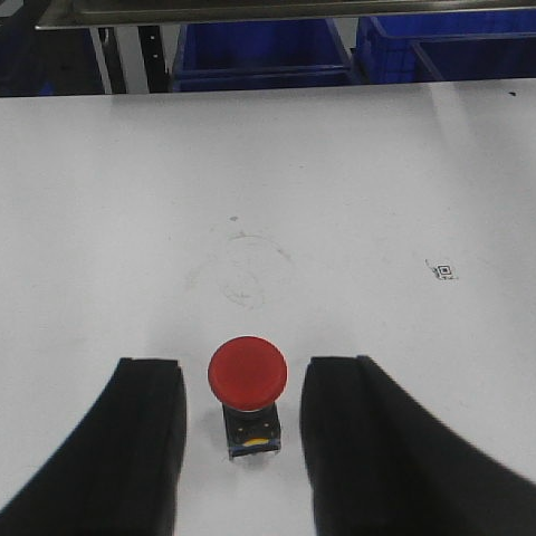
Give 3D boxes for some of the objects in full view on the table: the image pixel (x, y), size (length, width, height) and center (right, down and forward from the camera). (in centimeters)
black bottle with red cap: [247, 374]; [4.0, 3.7, 7.7]; [-1.1, 7.5, 29.9] cm

